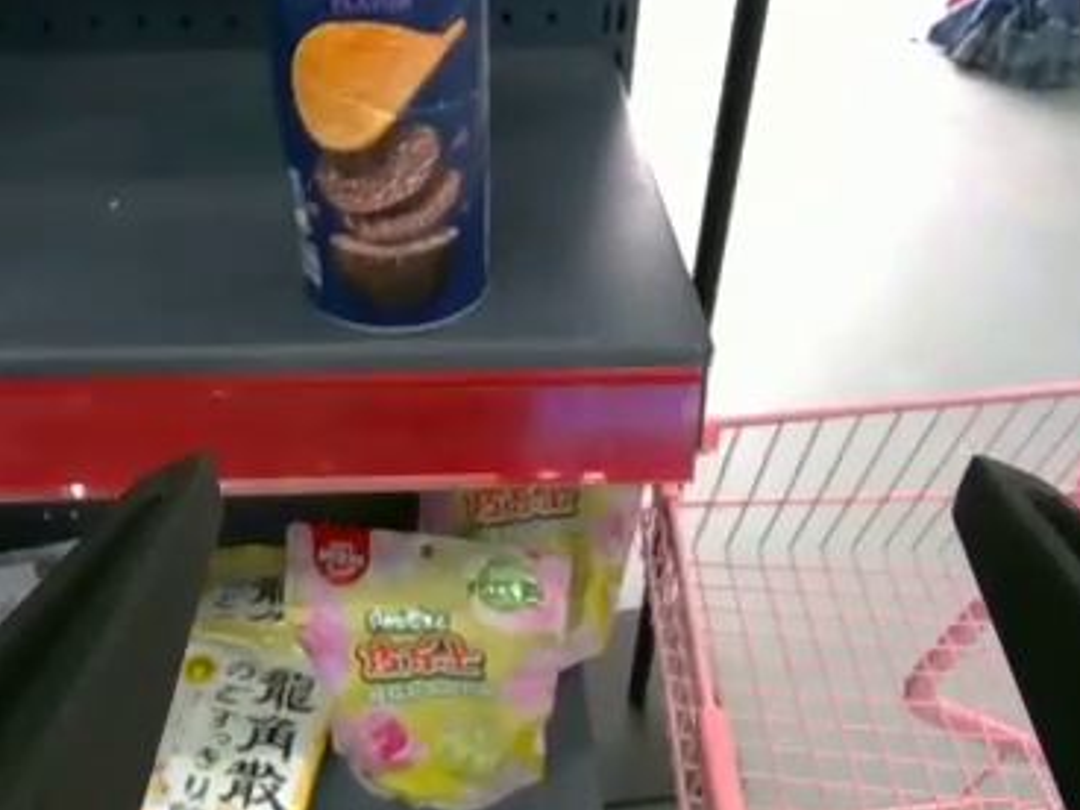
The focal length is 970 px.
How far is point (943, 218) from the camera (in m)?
2.38
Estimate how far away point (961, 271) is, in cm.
222.4
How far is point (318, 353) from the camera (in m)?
0.31
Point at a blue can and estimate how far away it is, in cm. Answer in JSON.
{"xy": [380, 51], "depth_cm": 25.9}
